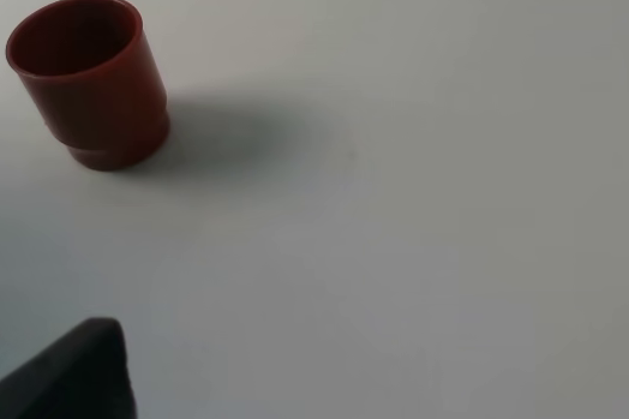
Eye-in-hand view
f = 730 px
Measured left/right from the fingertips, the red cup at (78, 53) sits 0.178 m to the left.
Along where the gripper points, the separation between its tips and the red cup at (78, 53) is 0.342 m.
